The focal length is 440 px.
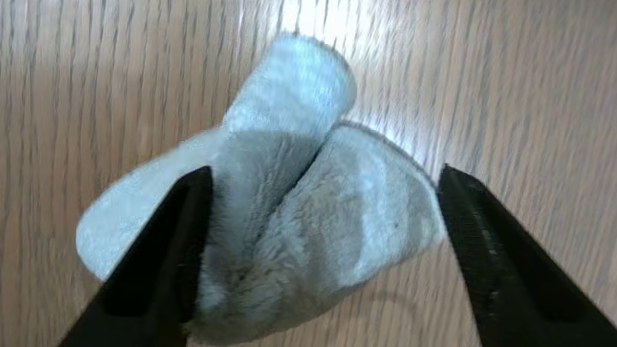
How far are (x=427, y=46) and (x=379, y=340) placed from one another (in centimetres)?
20.3

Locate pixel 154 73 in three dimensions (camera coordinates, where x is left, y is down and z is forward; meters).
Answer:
(0.098, -0.064, 0.274)

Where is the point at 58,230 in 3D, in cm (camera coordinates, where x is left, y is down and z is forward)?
(16.9, 3.8, 28.1)

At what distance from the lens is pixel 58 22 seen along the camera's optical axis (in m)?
0.27

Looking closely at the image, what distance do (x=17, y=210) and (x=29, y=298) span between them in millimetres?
62

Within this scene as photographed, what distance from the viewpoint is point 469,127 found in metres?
0.29

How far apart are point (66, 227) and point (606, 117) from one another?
37.1 cm

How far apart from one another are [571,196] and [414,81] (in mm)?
138

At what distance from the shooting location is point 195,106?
0.912 ft

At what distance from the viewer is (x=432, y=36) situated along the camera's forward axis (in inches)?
11.19

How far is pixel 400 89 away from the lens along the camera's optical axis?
0.941 feet

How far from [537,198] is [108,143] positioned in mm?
290

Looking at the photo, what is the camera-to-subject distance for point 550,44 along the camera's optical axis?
29.1 centimetres

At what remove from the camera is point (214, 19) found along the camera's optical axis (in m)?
0.27

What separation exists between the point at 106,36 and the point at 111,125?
0.181ft

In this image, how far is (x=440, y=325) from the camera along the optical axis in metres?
0.31

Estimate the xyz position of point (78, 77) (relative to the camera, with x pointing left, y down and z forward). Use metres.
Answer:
(0.146, -0.061, 0.271)

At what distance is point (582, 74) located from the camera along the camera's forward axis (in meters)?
0.30
